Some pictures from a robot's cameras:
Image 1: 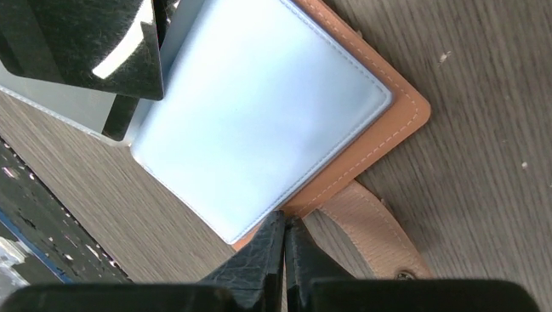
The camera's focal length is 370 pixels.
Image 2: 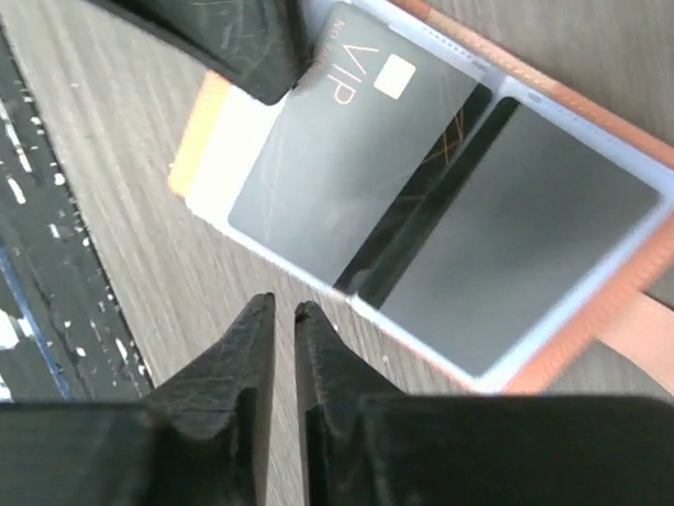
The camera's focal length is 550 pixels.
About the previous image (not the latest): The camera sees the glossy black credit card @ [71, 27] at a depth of 4.5 inches.
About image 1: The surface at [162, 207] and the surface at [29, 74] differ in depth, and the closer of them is the surface at [29, 74].
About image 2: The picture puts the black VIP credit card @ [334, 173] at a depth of 7.1 inches.
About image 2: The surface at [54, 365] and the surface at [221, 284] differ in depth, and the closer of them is the surface at [221, 284].
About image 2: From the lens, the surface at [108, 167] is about 9.0 inches away.
